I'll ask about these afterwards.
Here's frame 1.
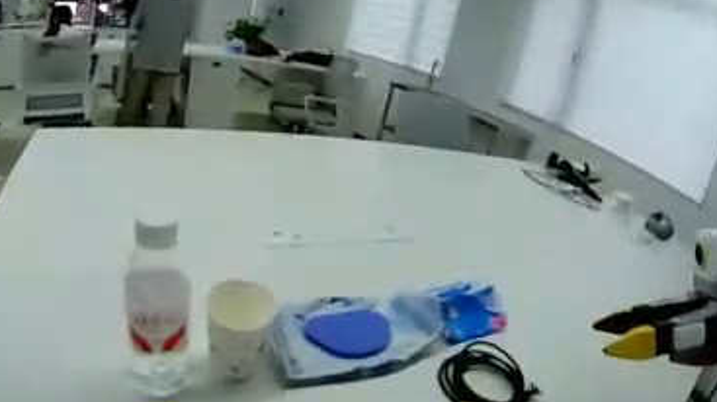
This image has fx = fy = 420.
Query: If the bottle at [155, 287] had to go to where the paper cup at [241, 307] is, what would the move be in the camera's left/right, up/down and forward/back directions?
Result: 0.050 meters to the right, 0.028 meters down, 0.085 meters forward
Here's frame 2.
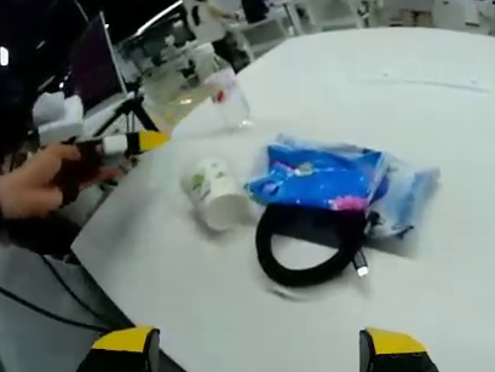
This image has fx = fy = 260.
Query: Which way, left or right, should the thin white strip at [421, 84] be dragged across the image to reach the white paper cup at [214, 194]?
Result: left
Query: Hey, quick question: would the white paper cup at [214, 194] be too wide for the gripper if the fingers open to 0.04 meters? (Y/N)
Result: Y
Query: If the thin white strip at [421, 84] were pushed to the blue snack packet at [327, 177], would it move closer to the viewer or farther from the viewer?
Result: closer
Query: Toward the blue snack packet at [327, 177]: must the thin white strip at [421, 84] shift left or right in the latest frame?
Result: left
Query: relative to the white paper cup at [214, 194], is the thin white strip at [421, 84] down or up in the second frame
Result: up
